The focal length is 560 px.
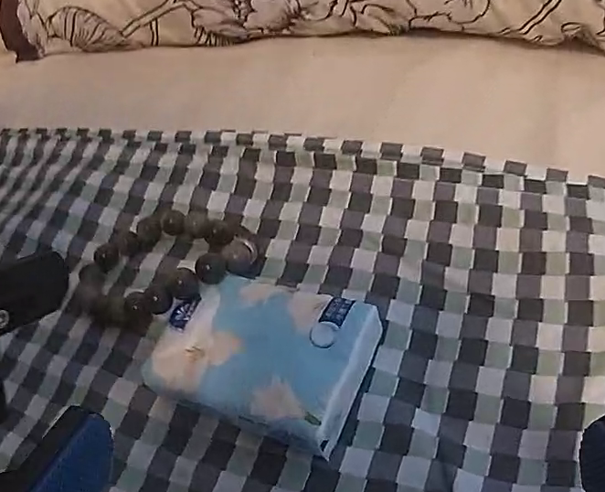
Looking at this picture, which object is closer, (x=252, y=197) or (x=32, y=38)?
(x=252, y=197)

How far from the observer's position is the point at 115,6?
0.370 metres

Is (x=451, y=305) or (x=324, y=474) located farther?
(x=451, y=305)

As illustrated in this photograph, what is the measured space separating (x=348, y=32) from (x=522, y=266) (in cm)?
21.4

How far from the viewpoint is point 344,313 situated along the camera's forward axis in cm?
18.8

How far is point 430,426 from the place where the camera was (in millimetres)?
177

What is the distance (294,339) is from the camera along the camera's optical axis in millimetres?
185

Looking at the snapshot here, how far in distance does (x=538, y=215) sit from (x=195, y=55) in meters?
0.261

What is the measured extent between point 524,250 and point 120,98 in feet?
0.893

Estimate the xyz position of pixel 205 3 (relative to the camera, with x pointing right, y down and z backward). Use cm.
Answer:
(-6.6, -16.0, -34.5)

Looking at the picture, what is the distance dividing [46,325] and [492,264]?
0.638 feet

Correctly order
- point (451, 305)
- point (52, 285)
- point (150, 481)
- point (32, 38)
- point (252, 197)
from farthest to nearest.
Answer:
point (32, 38), point (252, 197), point (451, 305), point (150, 481), point (52, 285)

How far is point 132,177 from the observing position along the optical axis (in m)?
0.284

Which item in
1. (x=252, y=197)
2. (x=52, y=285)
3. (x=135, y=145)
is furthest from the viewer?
(x=135, y=145)

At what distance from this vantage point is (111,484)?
0.182 metres

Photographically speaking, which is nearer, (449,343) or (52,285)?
(52,285)

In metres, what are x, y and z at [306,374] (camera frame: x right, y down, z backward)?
(0.001, 0.041, -0.176)

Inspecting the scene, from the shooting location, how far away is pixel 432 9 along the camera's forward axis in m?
0.305

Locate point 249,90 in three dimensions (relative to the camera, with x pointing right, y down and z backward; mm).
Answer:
(-32, -92, -326)

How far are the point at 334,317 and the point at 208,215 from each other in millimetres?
99

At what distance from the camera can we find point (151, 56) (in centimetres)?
38.6

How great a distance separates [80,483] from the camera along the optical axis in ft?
0.303
